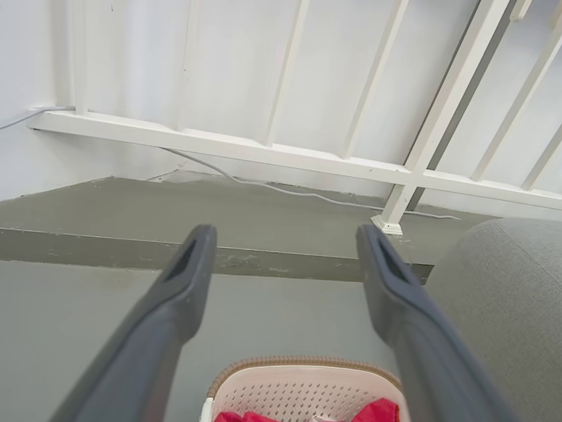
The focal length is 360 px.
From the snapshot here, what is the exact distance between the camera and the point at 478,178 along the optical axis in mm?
976

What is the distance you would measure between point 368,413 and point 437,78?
0.917 metres

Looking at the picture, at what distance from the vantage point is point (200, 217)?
0.839m

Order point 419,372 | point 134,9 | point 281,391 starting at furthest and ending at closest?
point 134,9 > point 281,391 > point 419,372

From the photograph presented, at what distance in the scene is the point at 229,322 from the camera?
0.691 metres

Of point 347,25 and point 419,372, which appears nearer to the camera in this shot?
point 419,372

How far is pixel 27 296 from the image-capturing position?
620 mm

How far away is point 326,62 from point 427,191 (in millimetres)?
545

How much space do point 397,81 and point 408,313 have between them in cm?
107.2

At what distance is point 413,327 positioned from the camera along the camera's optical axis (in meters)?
0.071

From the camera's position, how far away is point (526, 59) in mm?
991

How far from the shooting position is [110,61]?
75.0 centimetres

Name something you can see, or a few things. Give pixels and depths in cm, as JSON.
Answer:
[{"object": "white painted slatted railing", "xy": [318, 162], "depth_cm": 84.3}]

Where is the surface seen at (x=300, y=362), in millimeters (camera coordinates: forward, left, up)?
(496, -28, -215)

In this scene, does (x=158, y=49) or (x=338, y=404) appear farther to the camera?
(x=158, y=49)

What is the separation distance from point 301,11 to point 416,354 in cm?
71.8

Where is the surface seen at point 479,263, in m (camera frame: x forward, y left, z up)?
(0.606, -0.339, -0.090)

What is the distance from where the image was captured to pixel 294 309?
762 millimetres
